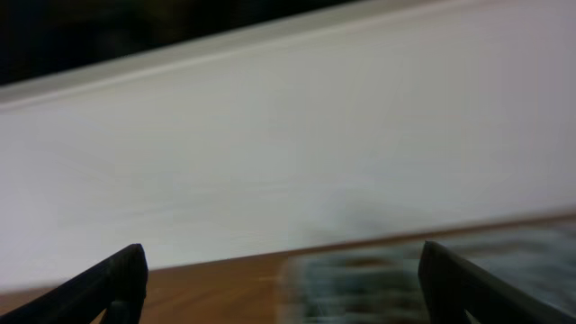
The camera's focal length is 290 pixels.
Measure the surface at (374, 233) to the surface at (326, 205), straight line. Tell me briefly.
Estimated: 10.5 cm.
How far is the surface at (128, 171) away from the surface at (452, 98)? Tell me briefly.
Looks like 48.8 cm.
In the actual world, the surface at (86, 241) is how far from the surface at (209, 220)? Tell me briefly.
roughly 25.4 cm
Verify: the surface at (452, 98) has smaller depth from the camera than the surface at (128, 171). Yes or no?
Yes.
Tell me the distance from the viewpoint to the surface at (374, 233). Tell me briefly.
That's 50.4 cm.
